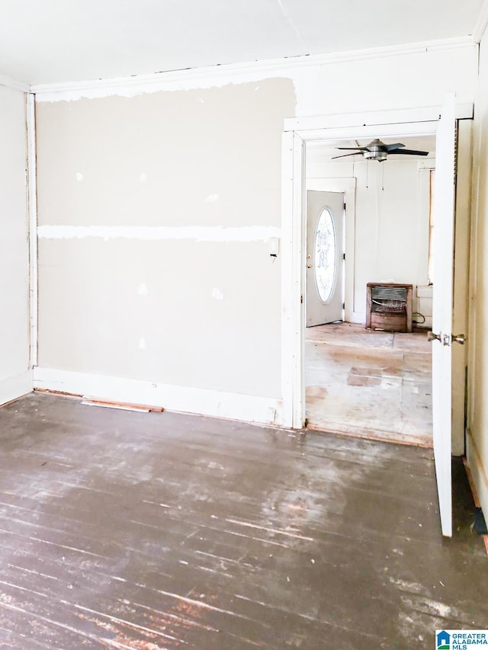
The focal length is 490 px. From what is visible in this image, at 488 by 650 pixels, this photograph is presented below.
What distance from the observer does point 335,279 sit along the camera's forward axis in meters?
7.80

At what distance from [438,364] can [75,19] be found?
8.74 ft

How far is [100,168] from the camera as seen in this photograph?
3861mm

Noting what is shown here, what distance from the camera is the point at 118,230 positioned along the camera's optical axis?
12.7 feet

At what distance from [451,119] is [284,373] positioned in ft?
6.20

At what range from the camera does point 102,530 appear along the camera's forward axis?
2.26m

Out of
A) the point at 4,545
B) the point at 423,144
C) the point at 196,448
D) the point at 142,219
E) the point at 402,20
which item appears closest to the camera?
the point at 4,545

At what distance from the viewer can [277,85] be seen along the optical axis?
10.7ft

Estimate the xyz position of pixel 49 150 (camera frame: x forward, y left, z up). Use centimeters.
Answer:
(402, 161, 144)

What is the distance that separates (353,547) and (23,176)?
12.2ft

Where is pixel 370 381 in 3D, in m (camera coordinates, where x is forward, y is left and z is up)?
(4.67, -1.22, -0.54)

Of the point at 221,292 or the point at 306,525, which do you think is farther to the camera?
the point at 221,292

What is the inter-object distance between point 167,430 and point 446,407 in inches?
77.1

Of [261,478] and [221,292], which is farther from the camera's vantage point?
[221,292]

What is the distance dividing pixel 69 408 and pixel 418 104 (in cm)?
330

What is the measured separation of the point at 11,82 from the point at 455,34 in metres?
3.18

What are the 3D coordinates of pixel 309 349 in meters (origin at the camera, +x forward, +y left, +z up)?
(6.04, -0.81, -0.30)

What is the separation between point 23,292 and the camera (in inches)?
162

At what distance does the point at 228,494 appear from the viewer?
8.45 ft

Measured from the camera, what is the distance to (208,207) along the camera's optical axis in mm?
3547

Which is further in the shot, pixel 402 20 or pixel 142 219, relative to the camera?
pixel 142 219

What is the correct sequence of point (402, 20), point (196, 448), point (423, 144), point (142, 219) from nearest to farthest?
point (402, 20) < point (196, 448) < point (142, 219) < point (423, 144)

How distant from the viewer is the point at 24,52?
3193 millimetres
